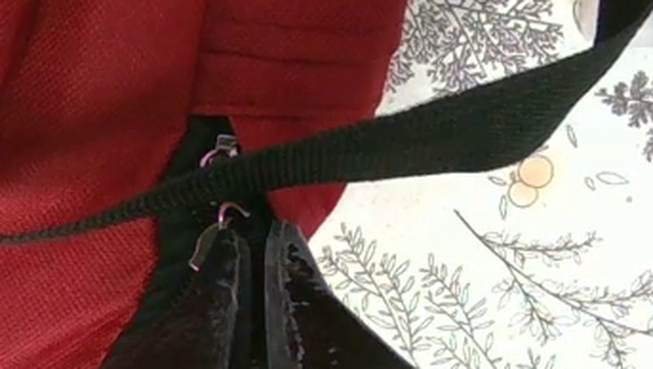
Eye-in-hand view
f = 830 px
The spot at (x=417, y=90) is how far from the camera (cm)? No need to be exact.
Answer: 23cm.
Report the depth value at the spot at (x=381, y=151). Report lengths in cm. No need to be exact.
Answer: 17cm.
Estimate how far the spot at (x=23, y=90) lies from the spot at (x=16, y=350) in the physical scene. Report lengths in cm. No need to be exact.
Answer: 6cm.
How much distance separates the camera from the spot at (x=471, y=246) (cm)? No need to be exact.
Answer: 25cm.
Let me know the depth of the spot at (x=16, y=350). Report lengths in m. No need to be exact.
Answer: 0.18m.
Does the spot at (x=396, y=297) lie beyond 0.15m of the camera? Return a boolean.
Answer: True
